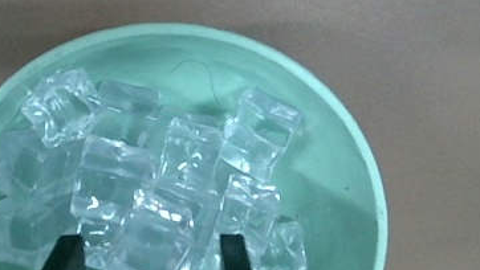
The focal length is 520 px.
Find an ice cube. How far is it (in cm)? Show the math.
Position in the image: (116, 168)
Edges: (103, 220), (121, 143)
Span in pixels = √((121 − 103)² + (220 − 143)²) = 79 px
Real span ≈ 2.8 cm
Distance = focal length × real span ÷ span in pixels = 520 × 2.8 ÷ 79 = 18.4 cm
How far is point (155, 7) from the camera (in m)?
0.192
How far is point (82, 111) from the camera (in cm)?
17.3
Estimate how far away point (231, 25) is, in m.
0.194
